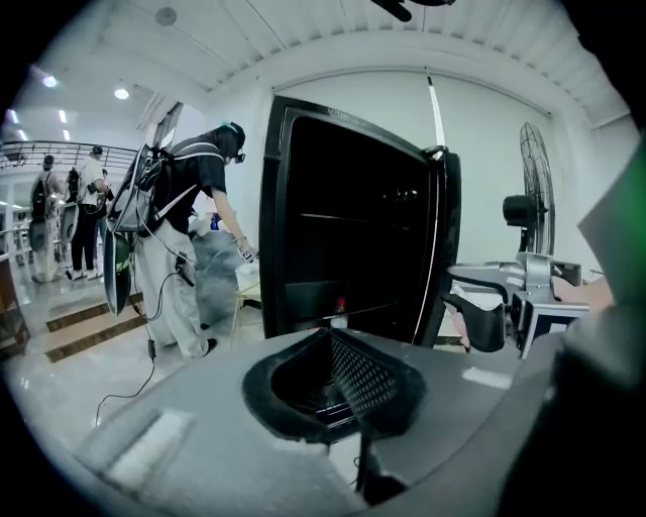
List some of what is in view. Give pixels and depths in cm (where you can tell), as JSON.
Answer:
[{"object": "fridge", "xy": [343, 233]}, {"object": "person", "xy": [187, 243], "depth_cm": 65.3}]

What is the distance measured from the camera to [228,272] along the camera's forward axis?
124.9 centimetres

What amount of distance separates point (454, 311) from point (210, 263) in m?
1.444

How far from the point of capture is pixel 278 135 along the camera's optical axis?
17.3cm

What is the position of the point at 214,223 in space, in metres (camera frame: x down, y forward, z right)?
(-0.318, 1.321, -1.114)

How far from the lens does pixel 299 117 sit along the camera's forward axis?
176 mm

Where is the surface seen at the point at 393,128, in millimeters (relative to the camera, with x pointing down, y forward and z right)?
(-1104, 1039, 588)

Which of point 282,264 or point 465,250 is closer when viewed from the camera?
point 282,264

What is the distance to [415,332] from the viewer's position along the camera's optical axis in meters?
0.350

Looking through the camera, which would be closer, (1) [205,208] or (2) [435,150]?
(2) [435,150]

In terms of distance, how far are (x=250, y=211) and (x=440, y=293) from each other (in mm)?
1638

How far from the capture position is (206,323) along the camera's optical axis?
1.033m

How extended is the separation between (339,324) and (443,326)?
1.015 metres

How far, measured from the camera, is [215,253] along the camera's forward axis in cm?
111.7

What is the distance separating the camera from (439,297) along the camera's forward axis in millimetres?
303

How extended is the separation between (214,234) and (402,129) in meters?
1.827

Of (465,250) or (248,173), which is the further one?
(248,173)

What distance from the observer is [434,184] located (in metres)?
0.296
